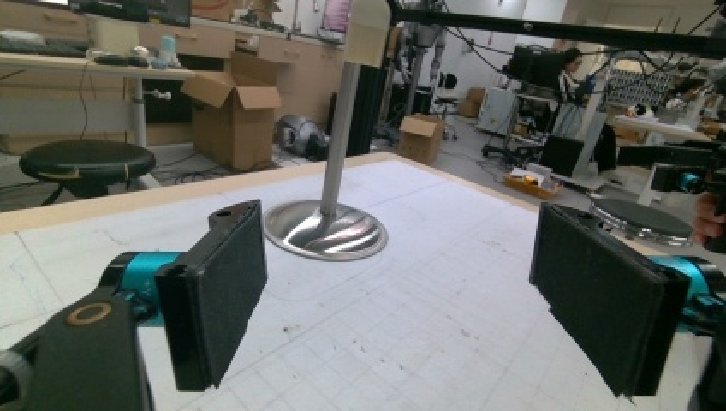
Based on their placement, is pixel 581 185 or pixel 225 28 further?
pixel 581 185

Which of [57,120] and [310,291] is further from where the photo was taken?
[57,120]

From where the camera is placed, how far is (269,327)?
27.8cm

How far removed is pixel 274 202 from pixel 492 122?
4.042m

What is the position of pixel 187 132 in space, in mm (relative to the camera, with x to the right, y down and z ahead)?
(-1202, -496, 2531)

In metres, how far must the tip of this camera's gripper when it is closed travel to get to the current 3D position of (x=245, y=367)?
0.184

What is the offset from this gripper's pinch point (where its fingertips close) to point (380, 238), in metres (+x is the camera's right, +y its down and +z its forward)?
(0.011, 0.032, 0.321)

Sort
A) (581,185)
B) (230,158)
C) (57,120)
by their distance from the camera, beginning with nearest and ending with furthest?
(57,120) → (230,158) → (581,185)

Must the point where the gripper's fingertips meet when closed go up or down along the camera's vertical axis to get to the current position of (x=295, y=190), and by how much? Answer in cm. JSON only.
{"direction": "up", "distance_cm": 2.8}

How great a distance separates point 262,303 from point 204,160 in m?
2.313

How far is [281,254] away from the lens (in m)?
0.374

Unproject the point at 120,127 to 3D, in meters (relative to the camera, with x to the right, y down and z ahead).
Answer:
(-1.195, -0.383, 1.816)

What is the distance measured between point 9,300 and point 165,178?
1.966 m

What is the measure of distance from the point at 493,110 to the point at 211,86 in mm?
3003

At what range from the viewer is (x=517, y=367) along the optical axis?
0.283 meters

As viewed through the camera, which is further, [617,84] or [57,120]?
[617,84]

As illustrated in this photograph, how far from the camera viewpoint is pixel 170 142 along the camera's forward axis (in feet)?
8.133

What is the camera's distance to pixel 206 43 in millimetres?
2516

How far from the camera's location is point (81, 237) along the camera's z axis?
34.4 centimetres

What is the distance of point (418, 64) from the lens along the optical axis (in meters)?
3.585

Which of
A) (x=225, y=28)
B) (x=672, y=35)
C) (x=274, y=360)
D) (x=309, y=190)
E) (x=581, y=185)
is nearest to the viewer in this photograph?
(x=274, y=360)

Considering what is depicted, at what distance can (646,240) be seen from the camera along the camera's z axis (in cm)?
120.6

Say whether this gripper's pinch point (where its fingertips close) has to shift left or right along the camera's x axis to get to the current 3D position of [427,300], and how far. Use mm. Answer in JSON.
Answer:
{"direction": "right", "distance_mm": 49}

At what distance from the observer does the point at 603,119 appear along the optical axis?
10.400 ft

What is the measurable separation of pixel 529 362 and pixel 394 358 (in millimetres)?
110

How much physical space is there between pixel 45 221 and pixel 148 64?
1.315 meters

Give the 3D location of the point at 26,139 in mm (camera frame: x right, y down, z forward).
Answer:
(-1537, -300, 1683)
